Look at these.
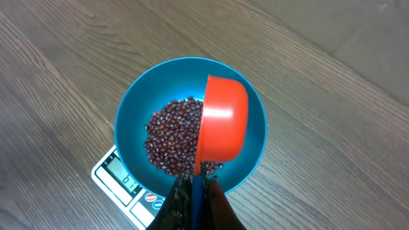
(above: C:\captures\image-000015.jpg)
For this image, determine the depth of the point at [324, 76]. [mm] 376 millimeters.
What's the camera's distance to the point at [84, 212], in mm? 283 millimeters.
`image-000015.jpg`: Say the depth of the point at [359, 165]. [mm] 318 millimeters.
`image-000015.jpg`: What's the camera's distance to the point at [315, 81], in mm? 372 millimeters.
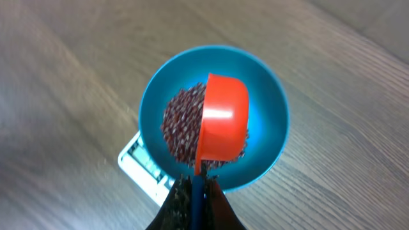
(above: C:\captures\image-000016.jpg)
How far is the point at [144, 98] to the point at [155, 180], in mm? 127 millimeters.
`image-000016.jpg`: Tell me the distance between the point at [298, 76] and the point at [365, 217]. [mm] 228 millimeters.
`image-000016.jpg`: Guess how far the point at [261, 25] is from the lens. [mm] 374 millimeters.
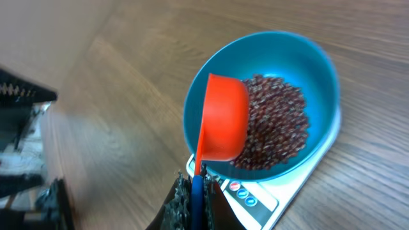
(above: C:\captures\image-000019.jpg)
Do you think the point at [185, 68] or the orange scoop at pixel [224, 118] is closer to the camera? The orange scoop at pixel [224, 118].
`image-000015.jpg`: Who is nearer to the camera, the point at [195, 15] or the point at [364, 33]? The point at [364, 33].
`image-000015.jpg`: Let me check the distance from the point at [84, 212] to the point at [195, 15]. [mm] 395 millimeters.
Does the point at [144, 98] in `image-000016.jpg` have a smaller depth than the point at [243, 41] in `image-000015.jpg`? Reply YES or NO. YES.
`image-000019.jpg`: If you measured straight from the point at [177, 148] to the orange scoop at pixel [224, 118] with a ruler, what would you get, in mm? 261 millimeters.
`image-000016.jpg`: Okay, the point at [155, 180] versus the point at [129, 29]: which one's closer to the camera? The point at [155, 180].
